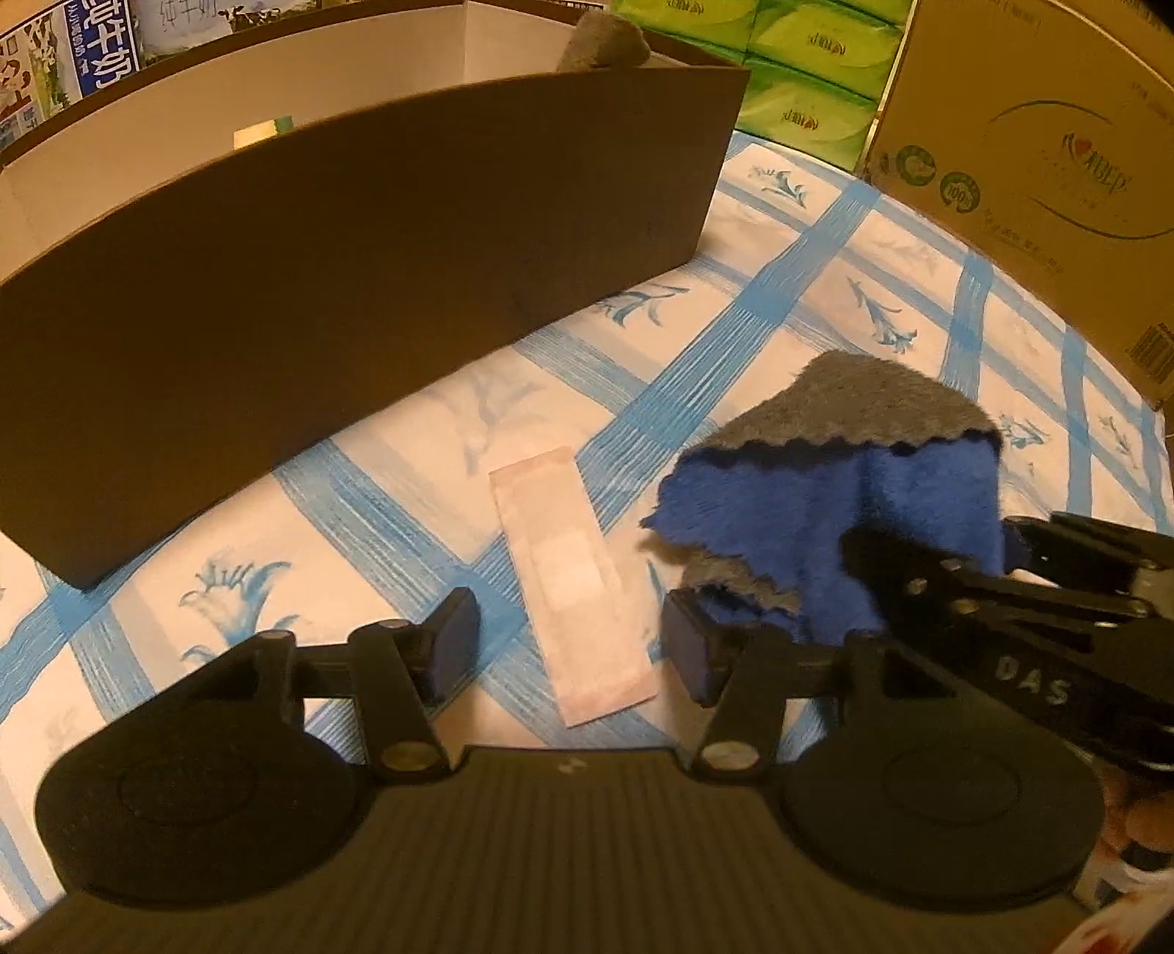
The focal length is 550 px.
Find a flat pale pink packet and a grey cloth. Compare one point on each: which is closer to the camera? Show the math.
Flat pale pink packet: pixel (569, 587), depth ≈ 17.3 cm
Grey cloth: pixel (602, 44), depth ≈ 14.6 cm
Compare the depths: 14.6 < 17.3
Closer: grey cloth
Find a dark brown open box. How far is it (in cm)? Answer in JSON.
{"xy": [352, 271], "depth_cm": 15.0}
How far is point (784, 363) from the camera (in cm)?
24.8
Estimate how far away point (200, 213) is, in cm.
10.1
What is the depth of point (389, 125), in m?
0.121
